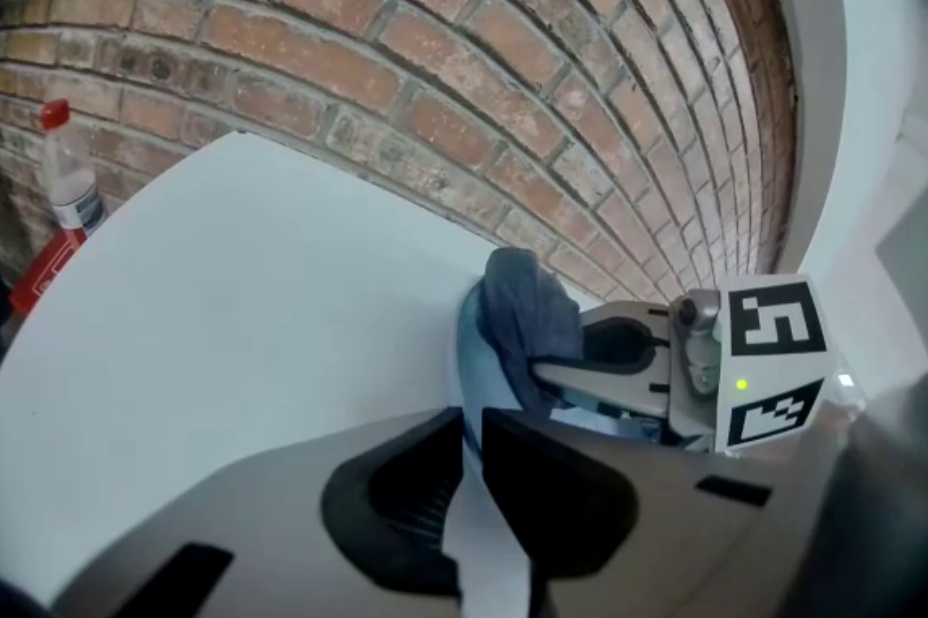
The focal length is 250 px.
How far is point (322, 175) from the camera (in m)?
0.23
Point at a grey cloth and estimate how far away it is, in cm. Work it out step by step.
Location: (528, 313)
Edge pixels: (493, 348), (575, 303)
Size in pixels = sqrt((575 - 493)^2 + (348 - 303)^2) = 94 px
True size: about 7.3 cm
Depth = focal length * true size / size in pixels = 250 * 7.3 / 94 = 19.4 cm
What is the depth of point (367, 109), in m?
0.21
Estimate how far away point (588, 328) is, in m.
0.18
